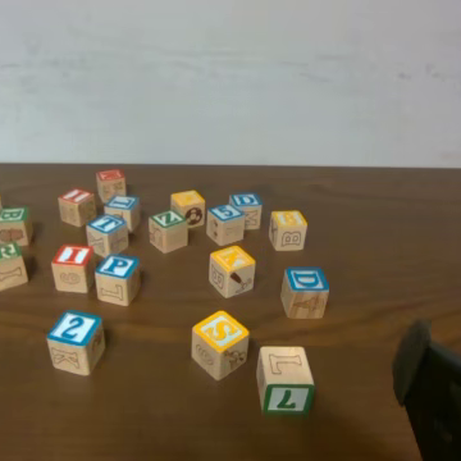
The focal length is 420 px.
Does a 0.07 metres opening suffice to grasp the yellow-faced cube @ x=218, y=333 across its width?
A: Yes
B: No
A

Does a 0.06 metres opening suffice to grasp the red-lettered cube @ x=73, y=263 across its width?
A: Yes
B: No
A

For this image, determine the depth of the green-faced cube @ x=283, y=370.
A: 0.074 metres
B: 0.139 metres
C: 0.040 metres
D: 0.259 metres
D

